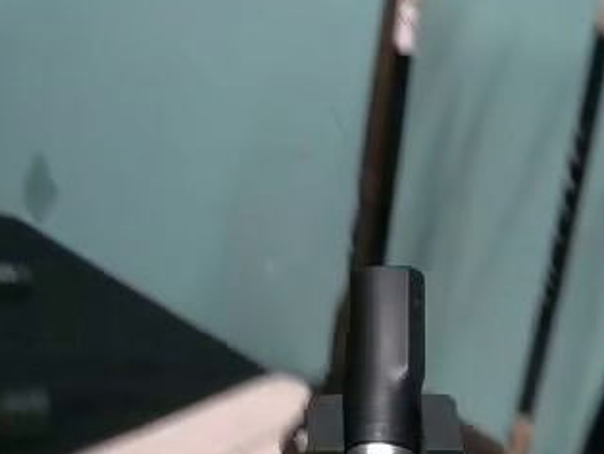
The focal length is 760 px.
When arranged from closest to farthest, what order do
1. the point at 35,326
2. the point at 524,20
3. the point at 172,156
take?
1. the point at 524,20
2. the point at 35,326
3. the point at 172,156

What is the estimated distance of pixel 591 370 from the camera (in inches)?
19.23

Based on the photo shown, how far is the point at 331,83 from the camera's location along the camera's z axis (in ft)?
1.855

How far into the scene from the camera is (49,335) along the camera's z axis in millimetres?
562

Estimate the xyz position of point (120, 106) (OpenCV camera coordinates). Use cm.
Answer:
(-18.3, -12.3, 77.2)

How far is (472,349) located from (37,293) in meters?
0.339

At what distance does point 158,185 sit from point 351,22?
303 mm

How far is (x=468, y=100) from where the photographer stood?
489 mm

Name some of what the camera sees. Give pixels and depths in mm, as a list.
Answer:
- marker (387,435): 156 mm

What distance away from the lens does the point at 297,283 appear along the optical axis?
65.3cm

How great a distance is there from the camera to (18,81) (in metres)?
0.903

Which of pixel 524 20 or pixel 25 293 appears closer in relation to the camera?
pixel 524 20

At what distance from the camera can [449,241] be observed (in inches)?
20.58

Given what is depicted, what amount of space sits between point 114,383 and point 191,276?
0.255 m

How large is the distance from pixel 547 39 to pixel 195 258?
0.423 meters

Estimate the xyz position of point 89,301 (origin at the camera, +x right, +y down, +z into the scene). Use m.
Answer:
(-0.166, 0.057, 0.608)

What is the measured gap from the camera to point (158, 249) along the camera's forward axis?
791 mm

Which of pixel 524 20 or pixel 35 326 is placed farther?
pixel 35 326
